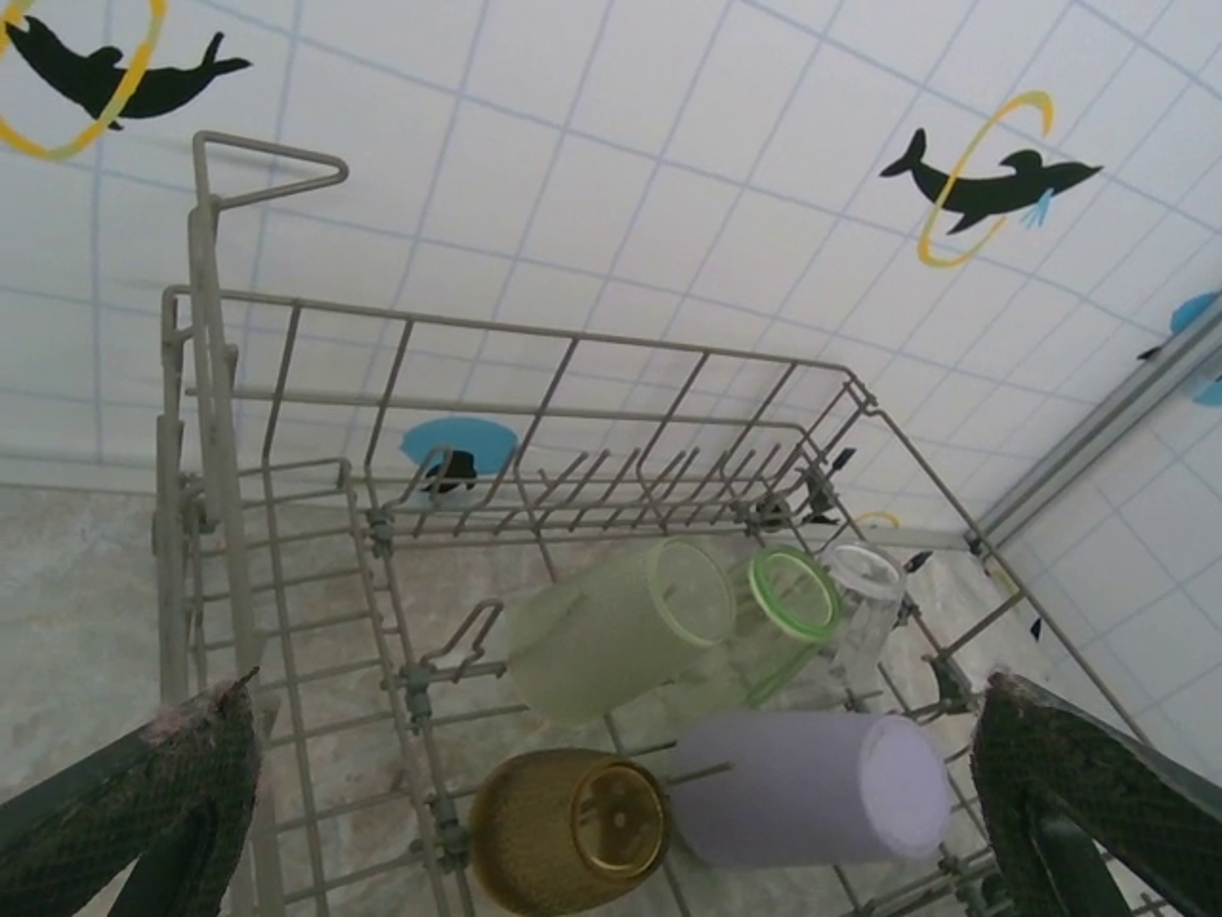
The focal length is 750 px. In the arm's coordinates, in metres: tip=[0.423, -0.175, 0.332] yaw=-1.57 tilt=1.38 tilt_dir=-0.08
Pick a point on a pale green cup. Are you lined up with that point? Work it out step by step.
Pale green cup: at (621, 627)
Where the gripper would land if it went straight down: below the picture
Error right in the picture ≈ 0.085 m
Error up in the picture ≈ 0.176 m
Picture right, in the arm's axes = (cos(yaw), sin(yaw)) = (cos(-1.57), sin(-1.57)) = (0.001, -1.000)
Picture up, in the arm's axes = (-sin(yaw), cos(yaw)) = (1.000, 0.001)
Move = error right * picture right + error up * picture up = 0.085 * (0.001, -1.000) + 0.176 * (1.000, 0.001) = (0.176, -0.085) m
New position = tip + move = (0.423, -0.175) + (0.176, -0.085) = (0.599, -0.260) m
Length of the move = sqrt(0.176^2 + (-0.085)^2) = 0.195 m
Lined up (within 0.02 m)? 0.195 >= 0.02, so no
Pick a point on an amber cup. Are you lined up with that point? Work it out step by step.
Amber cup: at (569, 831)
Where the gripper would land if it went straight down: below the picture
Error right in the picture ≈ 0.070 m
Error up in the picture ≈ 0.083 m
Picture right, in the arm's axes = (cos(yaw), sin(yaw)) = (cos(-1.57), sin(-1.57)) = (0.001, -1.000)
Picture up, in the arm's axes = (-sin(yaw), cos(yaw)) = (1.000, 0.001)
Move = error right * picture right + error up * picture up = 0.070 * (0.001, -1.000) + 0.083 * (1.000, 0.001) = (0.083, -0.070) m
New position = tip + move = (0.423, -0.175) + (0.083, -0.070) = (0.506, -0.245) m
Length of the move = sqrt(0.083^2 + (-0.070)^2) = 0.109 m
Lined up (within 0.02 m)? 0.109 >= 0.02, so no
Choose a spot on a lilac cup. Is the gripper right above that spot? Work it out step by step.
Lilac cup: at (812, 788)
Where the gripper would land if it went straight down: below the picture
Error right in the picture ≈ 0.181 m
Error up in the picture ≈ 0.116 m
Picture right, in the arm's axes = (cos(yaw), sin(yaw)) = (cos(-1.57), sin(-1.57)) = (0.001, -1.000)
Picture up, in the arm's axes = (-sin(yaw), cos(yaw)) = (1.000, 0.001)
Move = error right * picture right + error up * picture up = 0.181 * (0.001, -1.000) + 0.116 * (1.000, 0.001) = (0.116, -0.181) m
New position = tip + move = (0.423, -0.175) + (0.116, -0.181) = (0.539, -0.356) m
Length of the move = sqrt(0.116^2 + (-0.181)^2) = 0.215 m
Lined up (within 0.02 m)? 0.215 >= 0.02, so no
